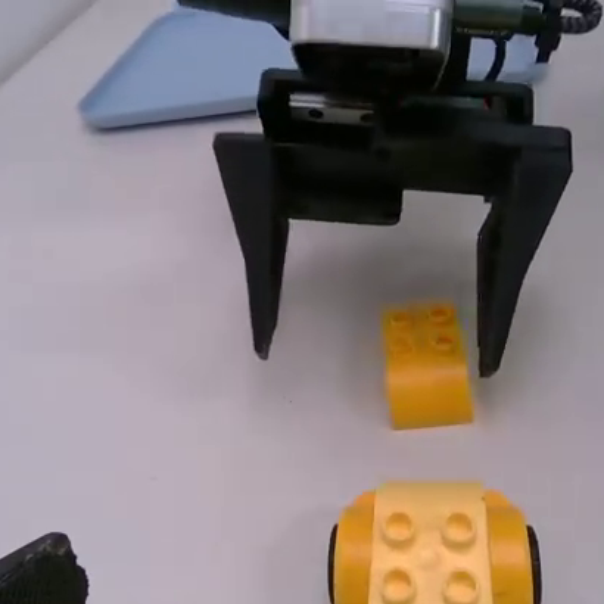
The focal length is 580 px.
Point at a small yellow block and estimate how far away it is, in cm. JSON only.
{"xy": [427, 383], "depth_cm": 22.0}
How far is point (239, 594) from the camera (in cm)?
19.2
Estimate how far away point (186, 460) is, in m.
0.23
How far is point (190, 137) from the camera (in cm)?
43.5
